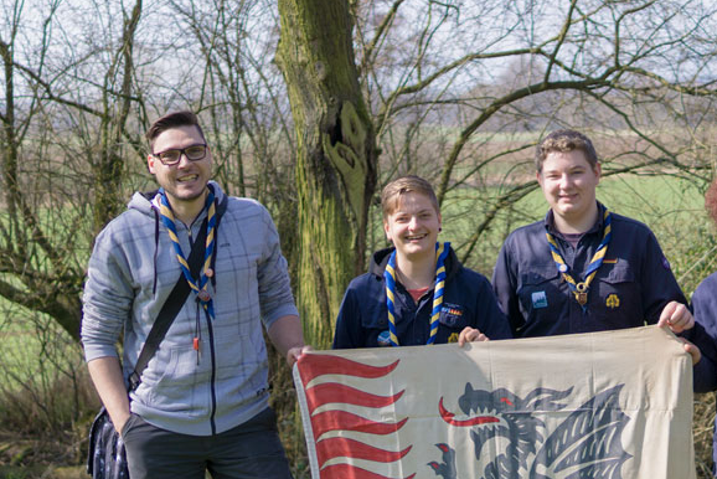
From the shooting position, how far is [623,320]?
389 centimetres

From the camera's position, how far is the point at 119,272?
374cm

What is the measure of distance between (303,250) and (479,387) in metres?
3.10

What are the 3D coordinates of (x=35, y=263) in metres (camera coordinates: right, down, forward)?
(-2.40, 0.18, 8.95)

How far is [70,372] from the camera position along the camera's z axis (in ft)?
30.7

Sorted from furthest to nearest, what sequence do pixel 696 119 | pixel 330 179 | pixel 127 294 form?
pixel 696 119
pixel 330 179
pixel 127 294

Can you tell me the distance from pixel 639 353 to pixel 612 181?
4985 millimetres

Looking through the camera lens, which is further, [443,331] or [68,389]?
[68,389]

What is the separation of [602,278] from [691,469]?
2.28 feet

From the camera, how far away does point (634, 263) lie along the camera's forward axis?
386 cm

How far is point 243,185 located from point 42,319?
190 centimetres

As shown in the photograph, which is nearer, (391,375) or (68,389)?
(391,375)

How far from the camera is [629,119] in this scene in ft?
28.2

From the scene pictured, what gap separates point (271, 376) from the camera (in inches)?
329

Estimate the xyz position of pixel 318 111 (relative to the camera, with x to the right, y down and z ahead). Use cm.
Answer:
(-22, -71, 646)

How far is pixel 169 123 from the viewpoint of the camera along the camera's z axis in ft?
12.5

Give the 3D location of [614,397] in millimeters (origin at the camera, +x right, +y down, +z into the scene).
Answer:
(846, 524, 3763)

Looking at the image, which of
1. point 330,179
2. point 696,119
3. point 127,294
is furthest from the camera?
point 696,119

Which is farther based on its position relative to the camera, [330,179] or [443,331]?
[330,179]

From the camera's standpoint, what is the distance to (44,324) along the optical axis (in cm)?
921

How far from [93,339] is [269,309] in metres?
0.59

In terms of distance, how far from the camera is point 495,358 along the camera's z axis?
3.83 metres

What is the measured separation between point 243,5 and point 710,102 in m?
3.65
